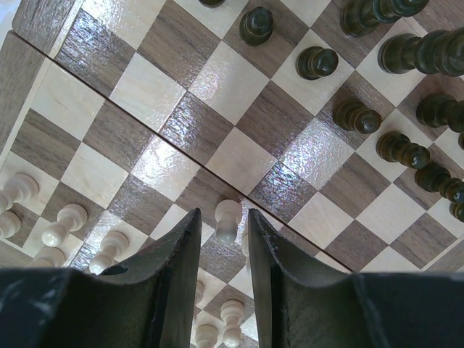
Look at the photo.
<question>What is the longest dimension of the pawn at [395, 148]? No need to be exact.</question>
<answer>The object referred to as the pawn at [395, 148] is roughly 28 mm long.</answer>
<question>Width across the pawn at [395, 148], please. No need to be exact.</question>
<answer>The real-world width of the pawn at [395, 148] is close to 12 mm.</answer>
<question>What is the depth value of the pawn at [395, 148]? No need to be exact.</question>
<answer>The camera sees the pawn at [395, 148] at a depth of 142 mm.</answer>
